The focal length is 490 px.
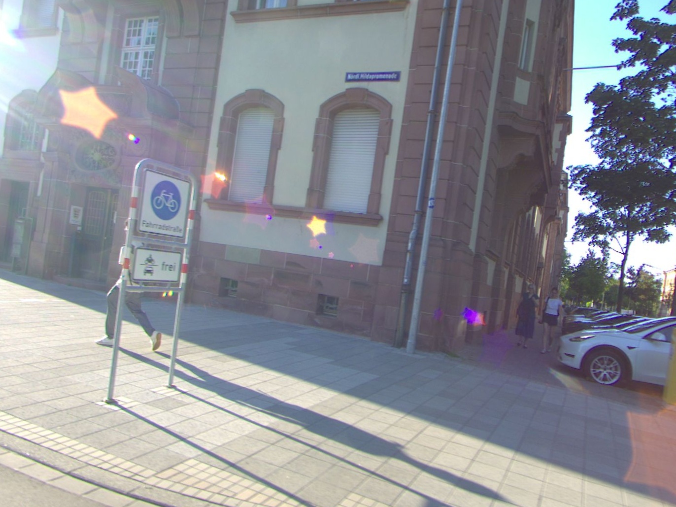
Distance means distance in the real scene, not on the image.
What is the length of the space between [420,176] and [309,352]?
4017mm

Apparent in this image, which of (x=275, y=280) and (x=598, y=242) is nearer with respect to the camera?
(x=275, y=280)

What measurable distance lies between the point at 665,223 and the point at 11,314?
24.1m

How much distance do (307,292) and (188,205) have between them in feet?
18.0

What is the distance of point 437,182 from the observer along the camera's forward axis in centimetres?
879

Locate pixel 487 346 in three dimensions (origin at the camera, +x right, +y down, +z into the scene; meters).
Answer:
(3.77, 2.24, 11.90)

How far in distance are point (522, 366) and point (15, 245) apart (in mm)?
13327

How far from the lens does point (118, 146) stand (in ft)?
40.7

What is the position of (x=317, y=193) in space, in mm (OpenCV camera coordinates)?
(-437, -1244, 10686)

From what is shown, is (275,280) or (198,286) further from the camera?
(198,286)

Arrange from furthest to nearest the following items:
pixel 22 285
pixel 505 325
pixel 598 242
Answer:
pixel 598 242 > pixel 505 325 > pixel 22 285

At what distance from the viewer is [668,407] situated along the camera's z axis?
7416mm

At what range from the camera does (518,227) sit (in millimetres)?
18691

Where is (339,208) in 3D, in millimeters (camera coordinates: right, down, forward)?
(56, -946, 10707)

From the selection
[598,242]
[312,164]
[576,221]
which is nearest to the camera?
[312,164]

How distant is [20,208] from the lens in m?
15.6

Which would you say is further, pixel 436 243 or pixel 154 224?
pixel 436 243

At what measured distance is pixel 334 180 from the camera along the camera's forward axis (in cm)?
1082

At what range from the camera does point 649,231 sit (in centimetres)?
2330

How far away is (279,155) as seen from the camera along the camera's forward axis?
36.7 feet

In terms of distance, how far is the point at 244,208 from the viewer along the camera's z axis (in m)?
11.5

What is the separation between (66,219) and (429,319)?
387 inches

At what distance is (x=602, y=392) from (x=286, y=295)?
648cm
